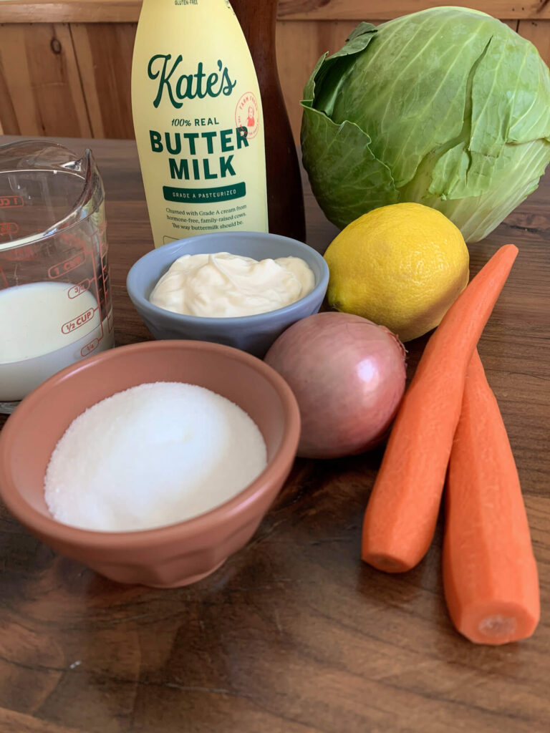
Straight-line distance, the red onion seen at x=340, y=381 to the gray ceramic bowl seen at x=225, y=328? No need to be exact. Write numbers in words. Answer: six centimetres
Straight-line distance, the lemon seen at x=398, y=268 to the orange carrot seen at x=427, y=429? No need to be exact. Write numbers in words. Answer: ten centimetres
The lemon width? No need to be exact. Write numbers in words. Answer: seven centimetres
